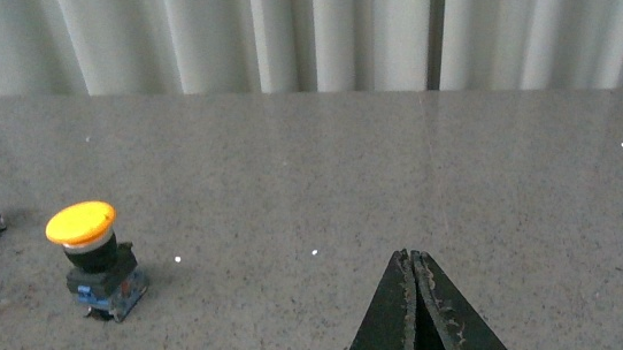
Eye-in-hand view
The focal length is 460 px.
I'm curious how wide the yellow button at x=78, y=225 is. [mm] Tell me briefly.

In reality, the yellow button at x=78, y=225 is 38mm wide.

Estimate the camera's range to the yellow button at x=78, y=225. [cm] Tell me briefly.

From where the picture was taken, the yellow button at x=78, y=225 is about 28cm away.

